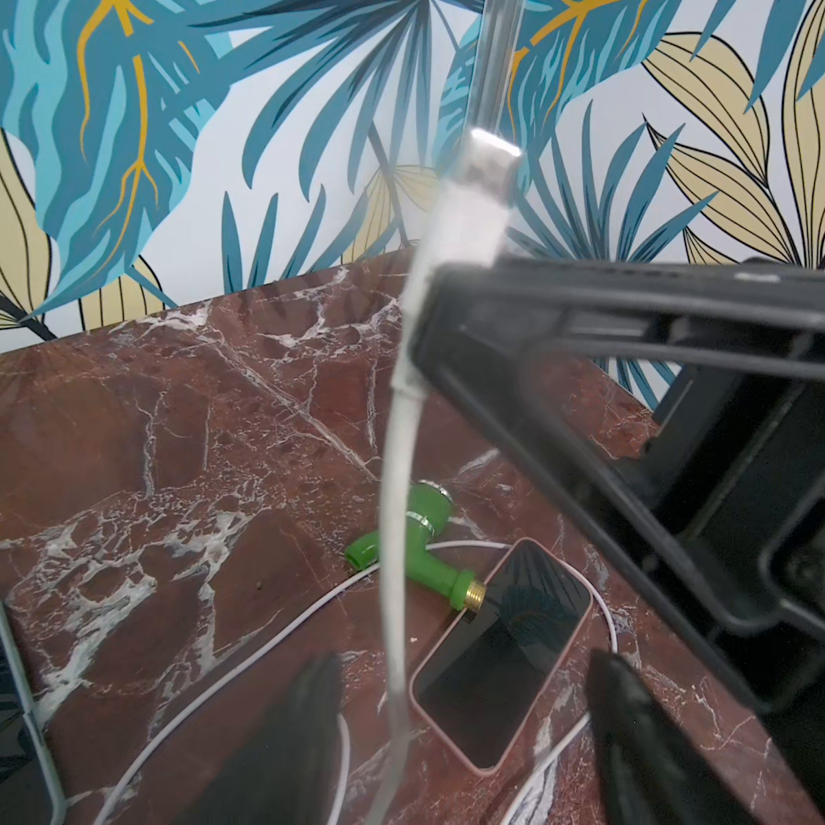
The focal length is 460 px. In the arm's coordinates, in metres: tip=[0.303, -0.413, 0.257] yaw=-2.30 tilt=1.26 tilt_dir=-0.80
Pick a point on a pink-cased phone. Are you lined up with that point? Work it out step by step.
Pink-cased phone: at (483, 771)
Going straight down, the gripper lands at: (363, 820)
Gap right in the image ≈ 0.071 m
Gap up in the image ≈ 0.023 m
Image right, in the arm's axes = (cos(yaw), sin(yaw)) = (cos(-2.30), sin(-2.30)) = (-0.666, -0.746)
Image up, in the arm's axes = (-sin(yaw), cos(yaw)) = (0.746, -0.666)
Move = gap right * image right + gap up * image up = 0.071 * (-0.666, -0.746) + 0.023 * (0.746, -0.666) = (-0.030, -0.068) m
Target = tip + move = (0.303, -0.413) + (-0.030, -0.068) = (0.273, -0.481) m
Length of the move = sqrt((-0.030)^2 + (-0.068)^2) = 0.074 m
Lined up (within 0.02 m)? 0.074 >= 0.02, so no
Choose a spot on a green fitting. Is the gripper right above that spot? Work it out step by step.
Green fitting: at (451, 582)
Going straight down, the gripper lands at: (363, 820)
Gap right in the image ≈ 0.042 m
Gap up in the image ≈ 0.122 m
Image right, in the arm's axes = (cos(yaw), sin(yaw)) = (cos(-2.30), sin(-2.30)) = (-0.666, -0.746)
Image up, in the arm's axes = (-sin(yaw), cos(yaw)) = (0.746, -0.666)
Move = gap right * image right + gap up * image up = 0.042 * (-0.666, -0.746) + 0.122 * (0.746, -0.666) = (0.063, -0.113) m
Target = tip + move = (0.303, -0.413) + (0.063, -0.113) = (0.366, -0.526) m
Length of the move = sqrt(0.063^2 + (-0.113)^2) = 0.129 m
Lined up (within 0.02 m)? 0.129 >= 0.02, so no
